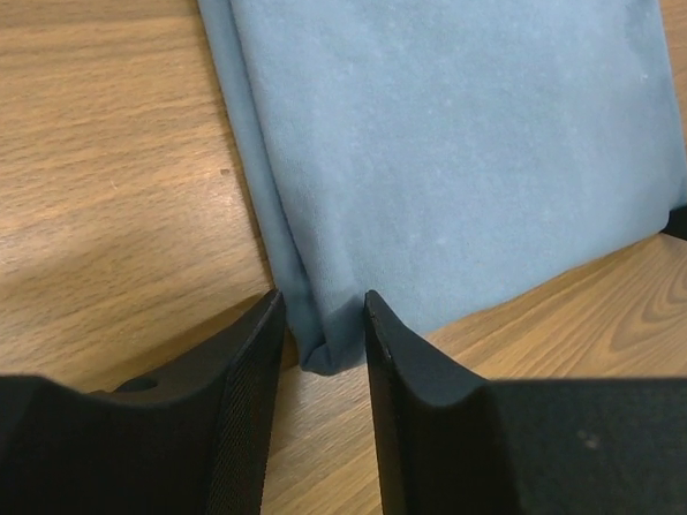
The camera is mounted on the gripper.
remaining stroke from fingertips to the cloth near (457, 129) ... 0.08 m
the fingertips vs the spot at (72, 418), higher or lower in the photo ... Higher
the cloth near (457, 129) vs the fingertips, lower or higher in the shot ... Higher
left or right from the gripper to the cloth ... Right
